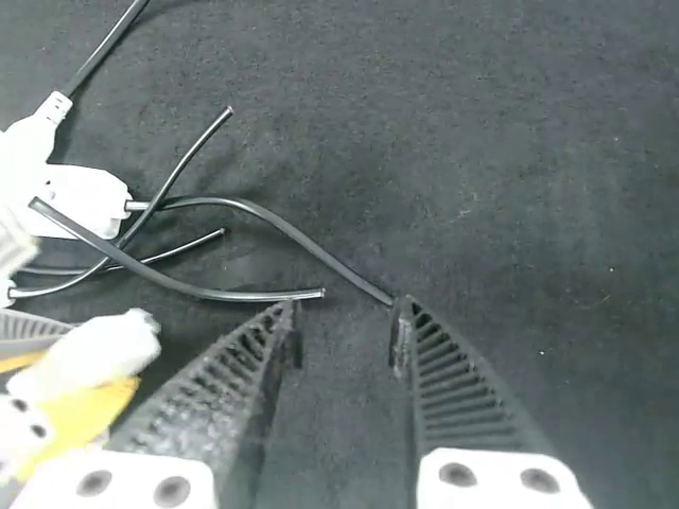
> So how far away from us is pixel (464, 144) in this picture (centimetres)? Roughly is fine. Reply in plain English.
Pixel (464, 144) sits about 21 centimetres away.
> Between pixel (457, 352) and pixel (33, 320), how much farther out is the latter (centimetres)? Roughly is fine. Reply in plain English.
Depth difference is 8 centimetres.
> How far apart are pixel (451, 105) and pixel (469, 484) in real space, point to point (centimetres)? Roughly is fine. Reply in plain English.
It's about 17 centimetres.
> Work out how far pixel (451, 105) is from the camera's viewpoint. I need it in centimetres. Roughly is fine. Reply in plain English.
Its depth is about 21 centimetres.
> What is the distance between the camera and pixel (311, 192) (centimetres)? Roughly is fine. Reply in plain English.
Roughly 21 centimetres.
